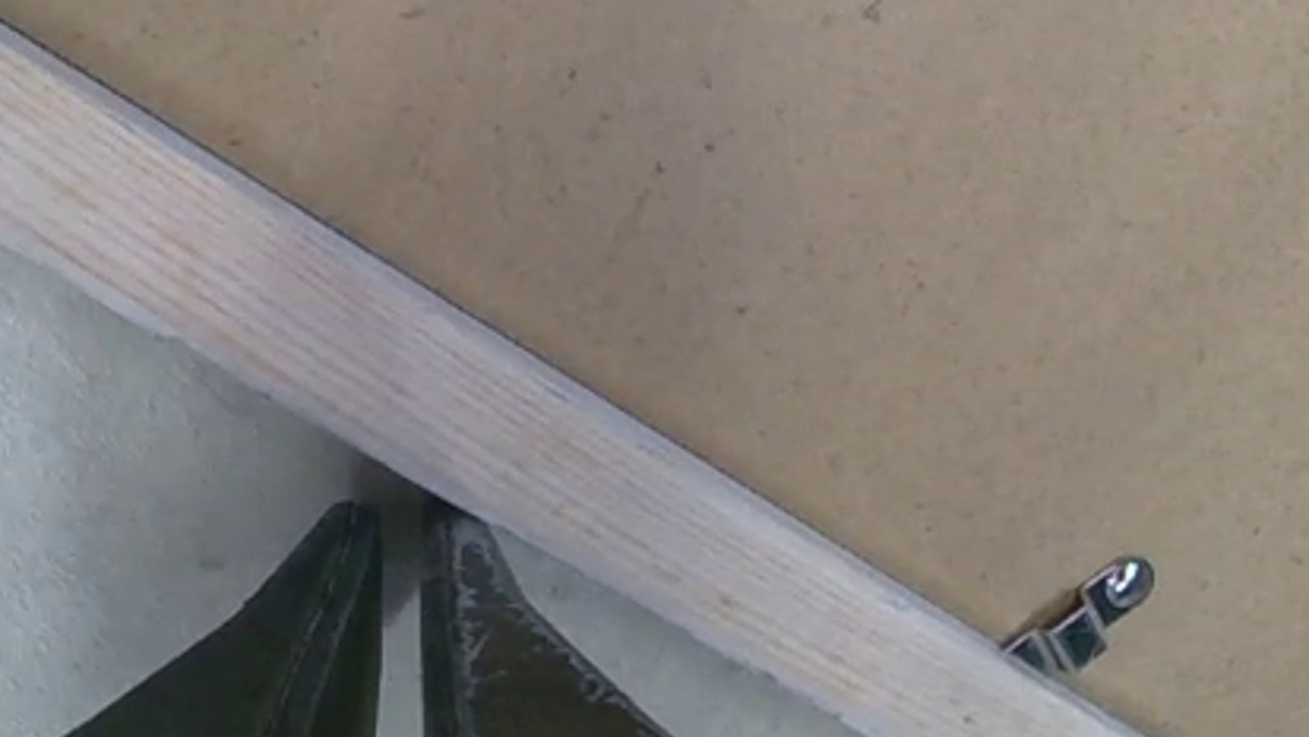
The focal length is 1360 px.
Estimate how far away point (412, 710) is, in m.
0.156
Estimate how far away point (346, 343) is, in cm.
13.0
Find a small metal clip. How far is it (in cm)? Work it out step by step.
Position in the image: (1054, 646)
Edge pixels: (1030, 663), (1151, 572)
Apparent span = √((1151 - 1030)² + (663 - 572)²) = 151 px
Physical span ≈ 1.9 cm
Depth = focal length × physical span / apparent span = 1360 × 1.9 / 151 = 17.1 cm
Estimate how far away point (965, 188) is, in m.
0.145
